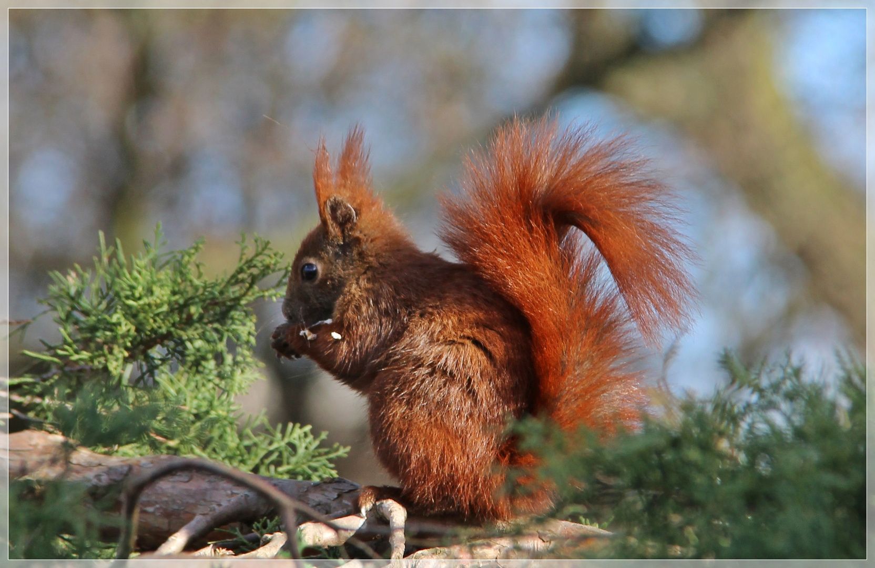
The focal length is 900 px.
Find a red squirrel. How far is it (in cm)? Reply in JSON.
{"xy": [489, 308], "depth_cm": 45.7}
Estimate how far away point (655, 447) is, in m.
0.314
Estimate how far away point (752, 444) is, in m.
0.309
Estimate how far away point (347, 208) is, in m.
0.533
